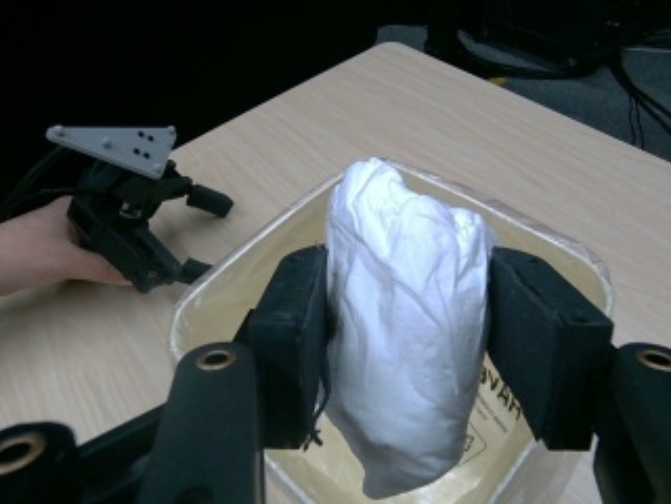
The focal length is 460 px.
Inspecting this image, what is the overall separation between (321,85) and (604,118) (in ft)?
4.149

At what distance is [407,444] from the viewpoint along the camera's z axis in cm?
8.8

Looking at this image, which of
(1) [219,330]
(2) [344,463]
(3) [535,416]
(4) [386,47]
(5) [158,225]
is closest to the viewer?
(3) [535,416]

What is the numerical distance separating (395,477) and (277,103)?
550 mm

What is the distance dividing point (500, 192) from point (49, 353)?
0.422 metres

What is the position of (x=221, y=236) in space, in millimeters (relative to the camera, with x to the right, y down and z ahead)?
(-109, -15, 448)

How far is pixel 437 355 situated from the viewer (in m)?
0.086

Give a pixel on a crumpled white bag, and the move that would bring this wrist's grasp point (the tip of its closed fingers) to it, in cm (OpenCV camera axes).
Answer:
(401,305), offset (-0.4, 0.4, -2.5)

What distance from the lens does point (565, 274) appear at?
21.3cm

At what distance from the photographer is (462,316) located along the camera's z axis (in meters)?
0.087

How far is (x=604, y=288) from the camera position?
0.626ft

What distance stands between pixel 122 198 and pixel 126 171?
2.5 centimetres

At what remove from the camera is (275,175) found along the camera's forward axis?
495 millimetres

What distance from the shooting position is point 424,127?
1.686 ft

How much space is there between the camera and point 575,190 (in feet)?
1.386

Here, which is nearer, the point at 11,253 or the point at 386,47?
the point at 11,253

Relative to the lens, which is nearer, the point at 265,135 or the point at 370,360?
the point at 370,360

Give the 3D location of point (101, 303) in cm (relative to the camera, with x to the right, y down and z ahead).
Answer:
(-20.5, 4.5, 41.7)
